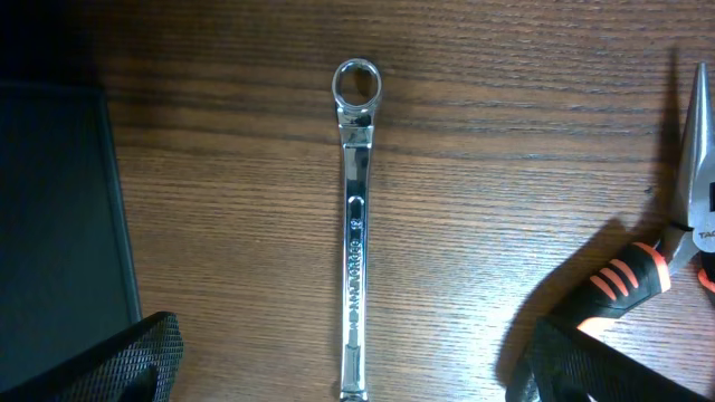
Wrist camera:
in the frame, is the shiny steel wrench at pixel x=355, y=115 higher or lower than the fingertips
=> higher
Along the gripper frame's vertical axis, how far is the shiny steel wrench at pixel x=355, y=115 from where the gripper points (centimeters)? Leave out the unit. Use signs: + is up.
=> 4.3
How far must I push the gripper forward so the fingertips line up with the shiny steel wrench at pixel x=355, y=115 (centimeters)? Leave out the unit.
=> 6.6
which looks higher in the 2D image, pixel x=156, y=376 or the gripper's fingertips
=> the gripper's fingertips
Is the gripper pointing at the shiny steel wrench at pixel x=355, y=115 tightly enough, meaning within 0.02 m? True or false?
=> false
